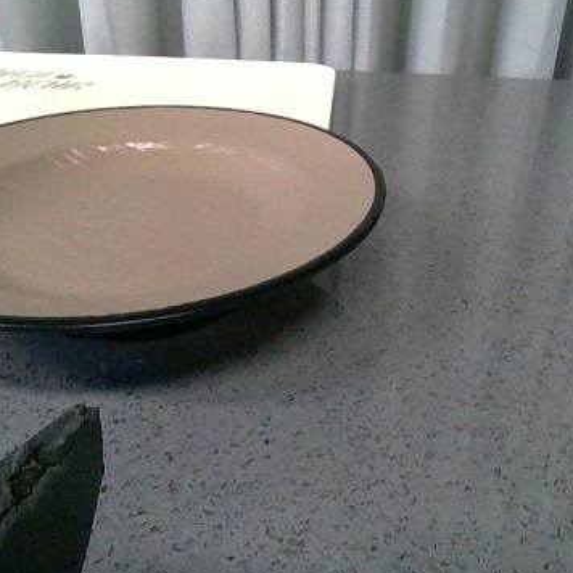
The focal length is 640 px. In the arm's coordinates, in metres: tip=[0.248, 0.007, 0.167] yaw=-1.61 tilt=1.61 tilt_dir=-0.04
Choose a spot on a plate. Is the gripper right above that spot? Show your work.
Plate: at (119, 218)
Spot straight below the gripper: below the image
Error right in the image ~ -0.098 m
Error up in the image ~ 0.218 m
Image right, in the arm's axes = (cos(yaw), sin(yaw)) = (cos(-1.61), sin(-1.61)) = (-0.039, -0.999)
Image up, in the arm's axes = (-sin(yaw), cos(yaw)) = (0.999, -0.039)
Move = error right * image right + error up * image up = -0.098 * (-0.039, -0.999) + 0.218 * (0.999, -0.039) = (0.222, 0.089) m
Target = tip + move = (0.248, 0.007) + (0.222, 0.089) = (0.470, 0.096) m
Length of the move = sqrt(0.222**2 + 0.089**2) = 0.239 m
Lined up (within 0.02 m)? 0.239 >= 0.02, so no
